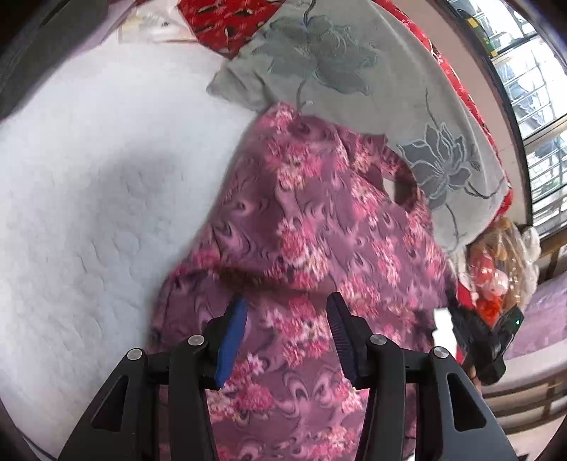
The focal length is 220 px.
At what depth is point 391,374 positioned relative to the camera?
5.6 cm

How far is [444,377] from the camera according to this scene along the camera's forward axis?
0.161ft

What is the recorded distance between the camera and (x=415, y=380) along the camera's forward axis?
0.06 meters

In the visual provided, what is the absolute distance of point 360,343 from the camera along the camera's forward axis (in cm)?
7.6

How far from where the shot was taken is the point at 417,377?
61mm

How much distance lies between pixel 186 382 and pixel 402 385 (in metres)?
0.07

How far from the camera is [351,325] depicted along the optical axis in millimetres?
87

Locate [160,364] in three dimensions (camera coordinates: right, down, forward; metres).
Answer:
(-0.047, 0.048, 0.063)

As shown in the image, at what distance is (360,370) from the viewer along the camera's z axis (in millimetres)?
64

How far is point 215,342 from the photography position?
75 millimetres

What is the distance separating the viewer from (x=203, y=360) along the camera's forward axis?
67 mm

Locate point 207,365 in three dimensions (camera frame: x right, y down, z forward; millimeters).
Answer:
(-27, 46, 65)

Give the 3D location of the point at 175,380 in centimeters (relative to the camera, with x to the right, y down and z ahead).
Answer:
(-3.5, 4.6, 5.3)
